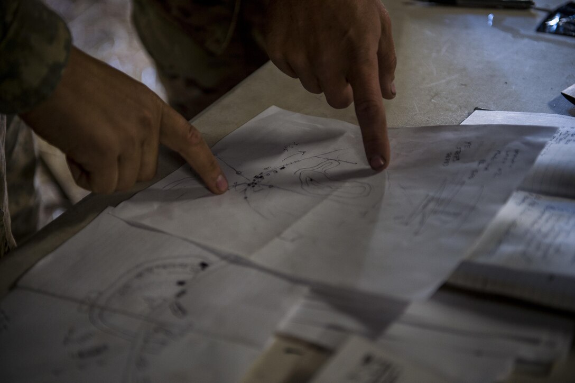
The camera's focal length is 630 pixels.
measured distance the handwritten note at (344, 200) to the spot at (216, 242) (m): 0.102
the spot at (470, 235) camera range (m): 0.415
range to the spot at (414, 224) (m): 0.435
